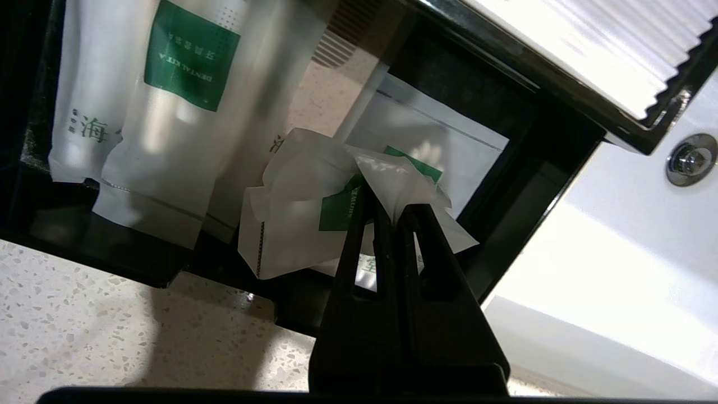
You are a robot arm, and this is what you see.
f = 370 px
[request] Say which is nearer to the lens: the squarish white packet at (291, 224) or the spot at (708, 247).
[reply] The squarish white packet at (291, 224).
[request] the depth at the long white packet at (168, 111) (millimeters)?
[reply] Around 132 mm.
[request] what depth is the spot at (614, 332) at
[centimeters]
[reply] Around 43.3 cm.
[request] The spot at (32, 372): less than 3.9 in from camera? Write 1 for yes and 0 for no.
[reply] 0
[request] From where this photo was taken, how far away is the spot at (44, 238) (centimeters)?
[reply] Around 12.5 cm.
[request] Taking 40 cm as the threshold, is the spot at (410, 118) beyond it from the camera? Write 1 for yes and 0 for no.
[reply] 0
